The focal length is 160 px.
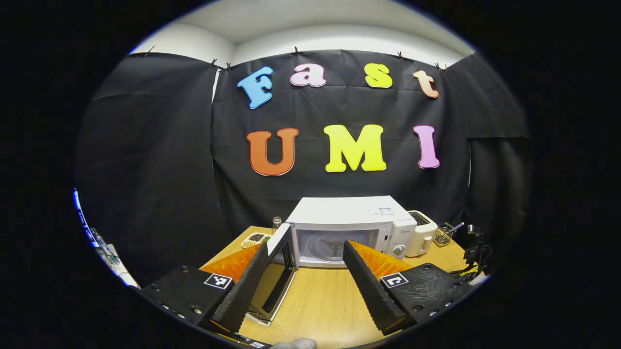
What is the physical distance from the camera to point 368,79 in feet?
2.477

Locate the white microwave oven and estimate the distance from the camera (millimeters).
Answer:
(347, 228), 413 millimeters

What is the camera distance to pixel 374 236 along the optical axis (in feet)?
1.473

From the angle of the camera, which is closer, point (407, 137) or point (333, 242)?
point (333, 242)

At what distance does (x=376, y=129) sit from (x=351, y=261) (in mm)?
864

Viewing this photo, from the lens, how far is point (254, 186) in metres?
0.873

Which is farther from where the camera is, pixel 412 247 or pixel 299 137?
pixel 299 137

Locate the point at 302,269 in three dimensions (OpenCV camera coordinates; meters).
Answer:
(-0.024, 0.406, 0.501)

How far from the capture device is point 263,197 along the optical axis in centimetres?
87.2

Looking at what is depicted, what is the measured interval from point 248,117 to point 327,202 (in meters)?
0.749

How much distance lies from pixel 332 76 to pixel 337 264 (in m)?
1.140

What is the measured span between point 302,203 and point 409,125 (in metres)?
0.811

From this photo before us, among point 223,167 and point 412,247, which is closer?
point 412,247

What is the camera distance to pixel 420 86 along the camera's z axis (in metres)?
0.667

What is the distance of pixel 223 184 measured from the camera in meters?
0.896

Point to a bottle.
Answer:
[276, 223]

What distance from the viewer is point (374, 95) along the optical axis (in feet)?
2.522

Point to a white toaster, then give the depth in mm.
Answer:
(421,232), 425 mm

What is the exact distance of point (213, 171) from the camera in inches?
34.37

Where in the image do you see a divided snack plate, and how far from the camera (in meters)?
[254, 238], 0.690 meters

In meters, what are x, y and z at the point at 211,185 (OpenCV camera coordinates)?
(-0.623, 0.065, 0.844)
